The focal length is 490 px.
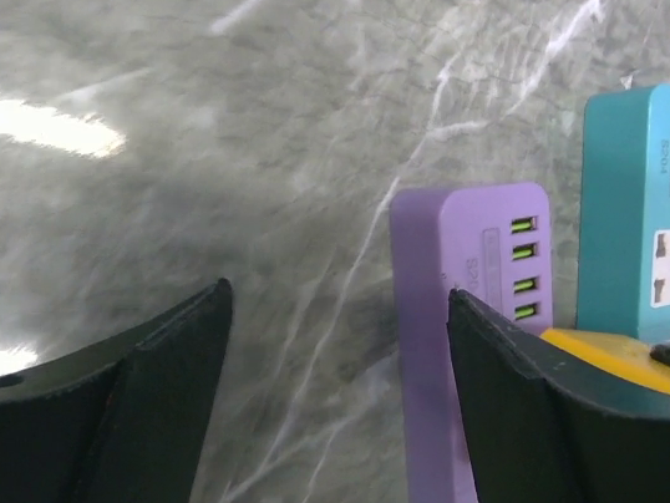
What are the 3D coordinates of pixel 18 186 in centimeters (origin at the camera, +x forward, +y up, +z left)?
(13.0, 1.7, 8.3)

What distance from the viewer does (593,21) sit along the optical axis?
213 mm

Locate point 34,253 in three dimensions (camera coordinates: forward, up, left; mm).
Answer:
(133, 0, 80)

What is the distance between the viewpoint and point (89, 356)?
3.54 inches

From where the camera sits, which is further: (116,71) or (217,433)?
(217,433)

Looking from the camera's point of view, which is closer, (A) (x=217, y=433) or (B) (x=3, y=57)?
(B) (x=3, y=57)

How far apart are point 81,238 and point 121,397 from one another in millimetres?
70

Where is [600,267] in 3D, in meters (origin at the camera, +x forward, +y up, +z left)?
(0.214, -0.007, -0.120)

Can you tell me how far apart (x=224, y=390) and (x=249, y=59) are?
4.14 inches

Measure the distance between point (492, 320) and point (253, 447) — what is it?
0.321 feet

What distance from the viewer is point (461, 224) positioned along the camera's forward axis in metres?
0.156

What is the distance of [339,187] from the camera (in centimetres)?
16.8

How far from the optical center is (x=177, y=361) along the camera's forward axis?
0.108 metres

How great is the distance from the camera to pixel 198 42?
0.473 feet

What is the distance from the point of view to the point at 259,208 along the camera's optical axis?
0.158 meters

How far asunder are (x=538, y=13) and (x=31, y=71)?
0.188 metres

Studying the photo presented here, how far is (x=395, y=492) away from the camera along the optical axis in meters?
0.193

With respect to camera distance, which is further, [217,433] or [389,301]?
[389,301]

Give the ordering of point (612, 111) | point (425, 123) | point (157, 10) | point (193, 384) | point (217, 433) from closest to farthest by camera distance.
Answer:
1. point (193, 384)
2. point (157, 10)
3. point (217, 433)
4. point (425, 123)
5. point (612, 111)

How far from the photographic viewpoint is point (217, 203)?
15.2cm

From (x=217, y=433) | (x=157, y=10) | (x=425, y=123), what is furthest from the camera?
(x=425, y=123)

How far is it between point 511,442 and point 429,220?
8.4 centimetres

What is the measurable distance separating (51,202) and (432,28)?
0.140m
